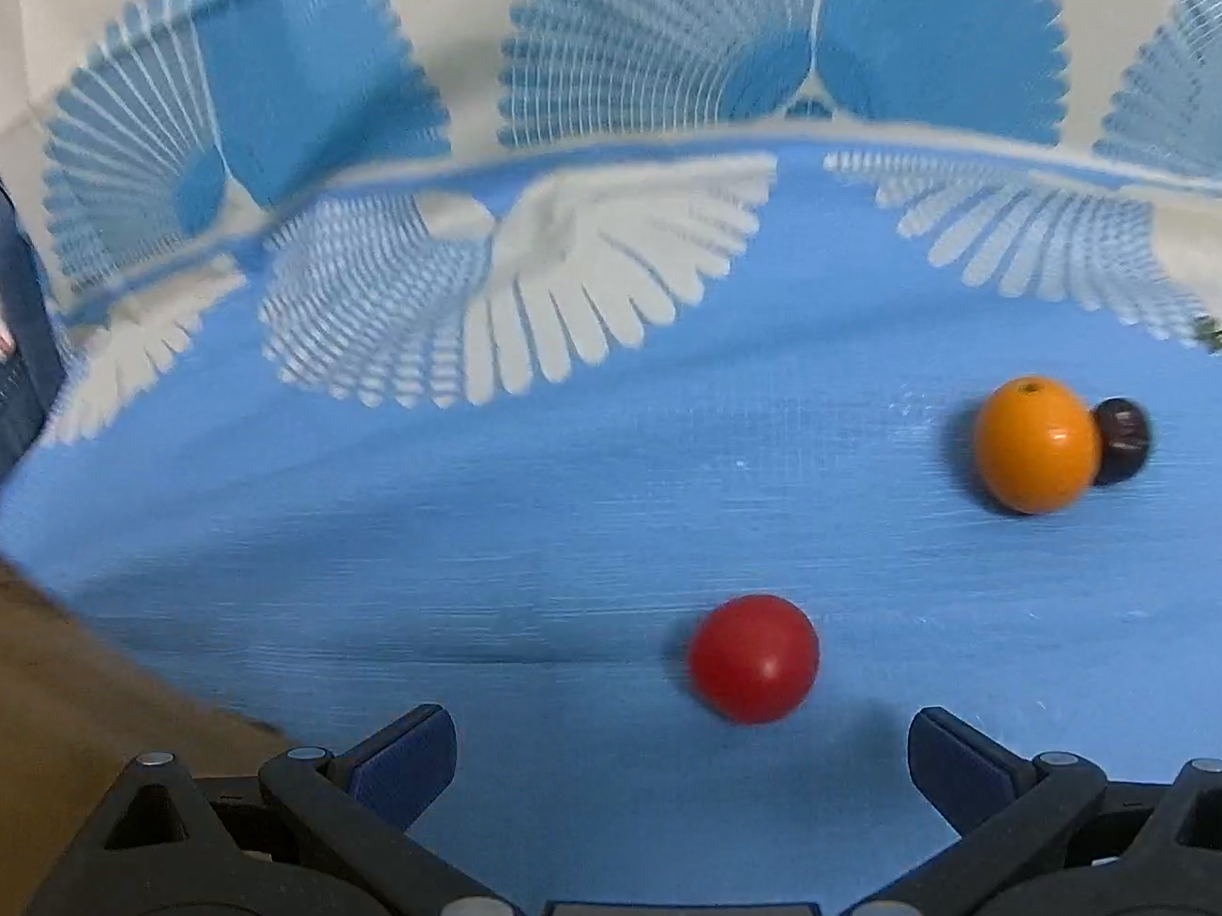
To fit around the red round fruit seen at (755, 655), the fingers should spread 31 mm.
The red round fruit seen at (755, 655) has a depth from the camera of 160 mm.
